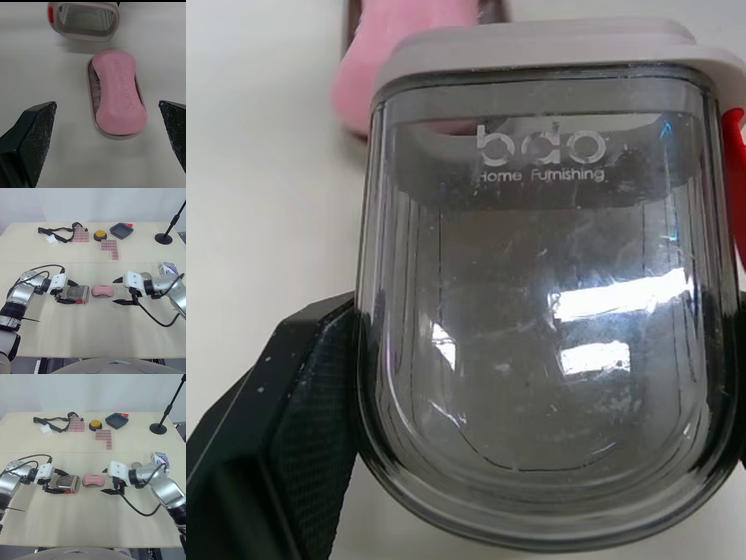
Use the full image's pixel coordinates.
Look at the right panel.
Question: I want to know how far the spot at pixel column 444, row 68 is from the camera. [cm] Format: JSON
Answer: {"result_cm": 9}

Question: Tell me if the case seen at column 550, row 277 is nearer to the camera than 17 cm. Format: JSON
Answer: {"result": true}

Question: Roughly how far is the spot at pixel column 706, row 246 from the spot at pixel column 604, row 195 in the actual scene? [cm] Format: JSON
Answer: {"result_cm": 2}

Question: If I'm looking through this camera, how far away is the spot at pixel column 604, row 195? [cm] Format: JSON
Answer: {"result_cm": 9}

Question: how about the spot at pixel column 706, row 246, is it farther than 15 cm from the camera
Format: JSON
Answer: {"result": false}

